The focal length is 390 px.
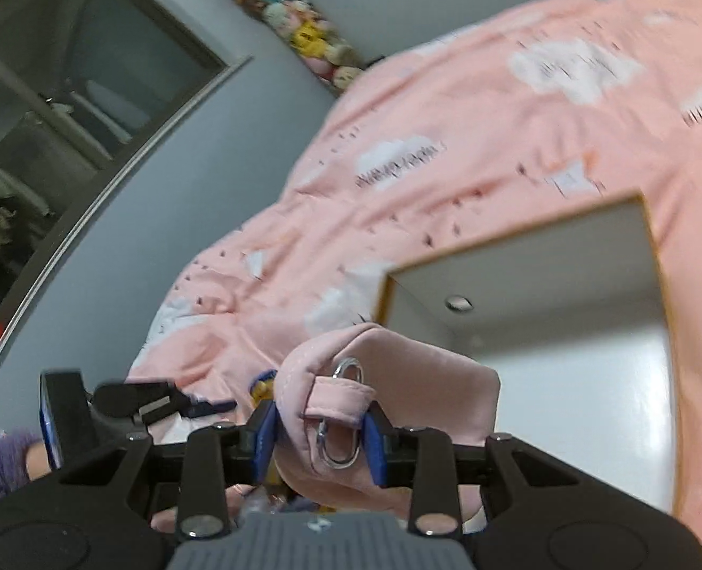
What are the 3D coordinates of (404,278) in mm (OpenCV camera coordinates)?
(44, -6, 329)

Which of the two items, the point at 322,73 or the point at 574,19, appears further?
the point at 322,73

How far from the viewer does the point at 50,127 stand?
1445 millimetres

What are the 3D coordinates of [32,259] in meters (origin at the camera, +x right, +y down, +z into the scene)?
(-1.239, -0.130, 1.204)

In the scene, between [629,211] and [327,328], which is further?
[327,328]

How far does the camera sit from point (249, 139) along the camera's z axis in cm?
183.2

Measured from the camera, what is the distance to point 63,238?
126.4 cm

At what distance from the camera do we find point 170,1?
5.083ft

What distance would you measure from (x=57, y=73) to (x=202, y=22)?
3.142 ft

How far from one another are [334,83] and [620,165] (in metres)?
2.091

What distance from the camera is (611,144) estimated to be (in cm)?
38.8

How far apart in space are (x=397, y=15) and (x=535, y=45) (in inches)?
59.25

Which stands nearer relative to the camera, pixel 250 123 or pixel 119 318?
pixel 119 318

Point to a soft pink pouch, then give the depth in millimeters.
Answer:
(397,383), 152 millimeters

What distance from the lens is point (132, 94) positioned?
1841mm

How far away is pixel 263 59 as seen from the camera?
75.18 inches

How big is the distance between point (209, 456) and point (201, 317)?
62.7 centimetres

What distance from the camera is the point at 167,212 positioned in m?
1.540
